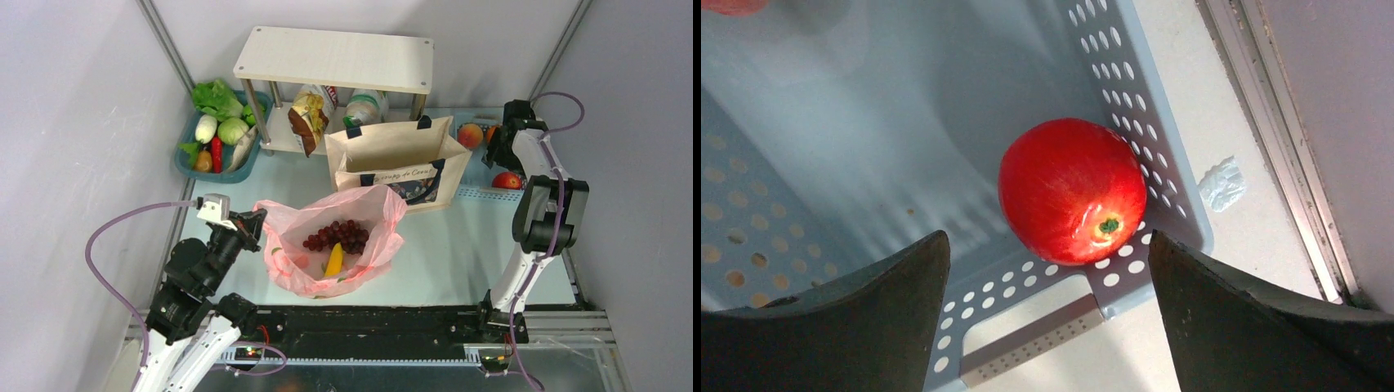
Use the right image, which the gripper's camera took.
Input: how far do the fingers have to go forward to get to the basket at (1158,130)
Measure in centimeters. A rough figure will do.
Output: 4 cm.
Input: side-to-side offset of the apple at (1073,192) from fingertips
Measure in centimeters. A rough figure will do.
Output: Right by 1 cm.
Input: I'm aiming for the basket at (1158,130): left or right from here?
A. left
B. right
Output: B.
